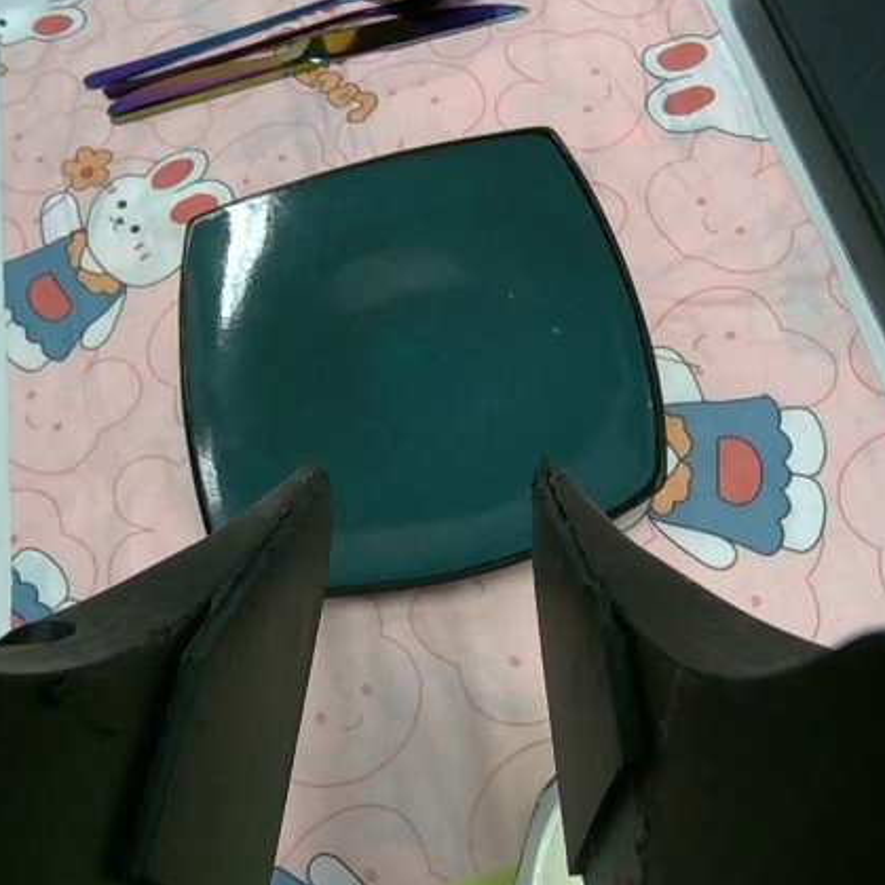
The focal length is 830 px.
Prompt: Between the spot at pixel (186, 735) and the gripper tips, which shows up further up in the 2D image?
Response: the gripper tips

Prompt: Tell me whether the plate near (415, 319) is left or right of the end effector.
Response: left

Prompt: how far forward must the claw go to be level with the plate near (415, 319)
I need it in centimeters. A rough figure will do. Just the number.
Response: 16

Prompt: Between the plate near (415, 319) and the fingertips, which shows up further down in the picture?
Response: the fingertips

